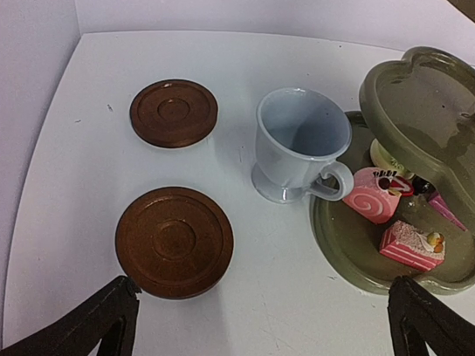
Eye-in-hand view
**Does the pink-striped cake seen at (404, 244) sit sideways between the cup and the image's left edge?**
no

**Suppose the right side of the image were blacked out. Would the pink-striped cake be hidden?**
yes

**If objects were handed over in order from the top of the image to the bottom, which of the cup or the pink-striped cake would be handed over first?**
the cup

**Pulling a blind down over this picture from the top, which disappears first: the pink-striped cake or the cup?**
the cup

